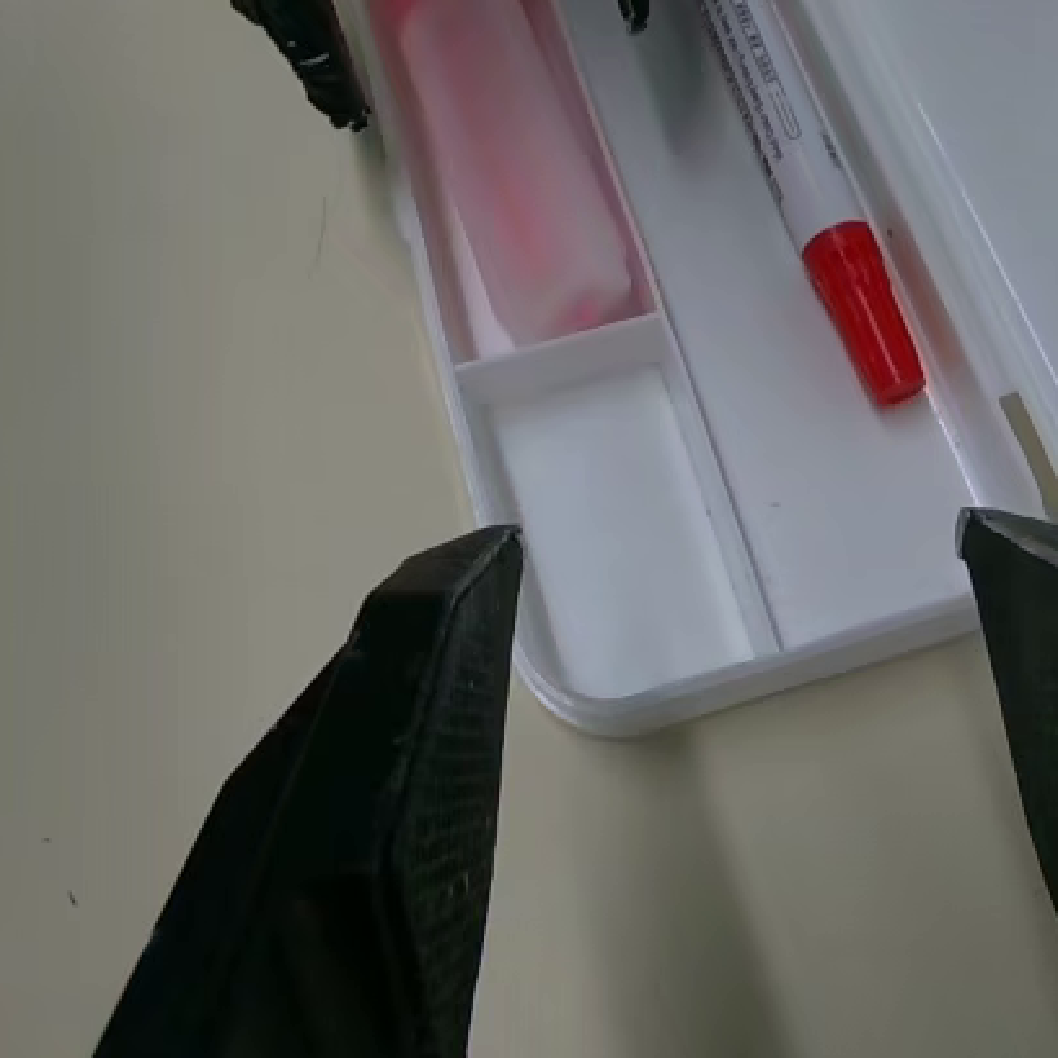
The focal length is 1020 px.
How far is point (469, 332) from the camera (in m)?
0.19
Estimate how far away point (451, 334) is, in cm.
18.2
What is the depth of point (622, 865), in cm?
15.3
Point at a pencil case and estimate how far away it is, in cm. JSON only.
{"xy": [686, 604], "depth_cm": 16.7}
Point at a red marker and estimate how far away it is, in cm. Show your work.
Position in the image: (787, 135)
Endpoints: (755, 152), (824, 122)
Apparent size = √((824 - 755)² + (152 - 122)²) = 75 px
Real size ≈ 1.4 cm
Distance from the camera = focal length × real size / apparent size = 1020 × 1.4 / 75 = 19.0 cm
